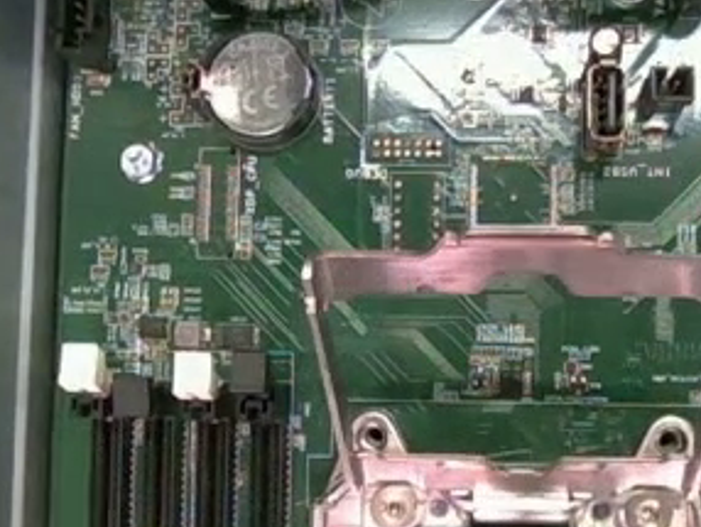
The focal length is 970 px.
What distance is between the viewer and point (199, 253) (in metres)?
0.193

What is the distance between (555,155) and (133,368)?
9.1cm

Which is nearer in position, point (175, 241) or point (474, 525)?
point (474, 525)

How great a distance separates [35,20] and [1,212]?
0.127 ft

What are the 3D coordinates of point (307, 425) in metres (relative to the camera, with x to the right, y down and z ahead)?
(-0.008, 0.031, 0.185)

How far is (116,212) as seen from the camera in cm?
19.6

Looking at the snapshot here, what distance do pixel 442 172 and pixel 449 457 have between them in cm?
5.4

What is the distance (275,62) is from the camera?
0.186 metres

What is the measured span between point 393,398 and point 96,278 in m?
0.063

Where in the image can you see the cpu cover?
(528, 273)

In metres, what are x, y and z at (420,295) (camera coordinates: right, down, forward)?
(0.013, 0.006, 0.184)

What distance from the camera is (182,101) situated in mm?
197

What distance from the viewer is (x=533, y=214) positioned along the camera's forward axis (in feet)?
0.600

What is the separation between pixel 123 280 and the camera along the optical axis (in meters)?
0.195

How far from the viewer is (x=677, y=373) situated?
175 millimetres

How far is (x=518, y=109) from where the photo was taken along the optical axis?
0.186 metres
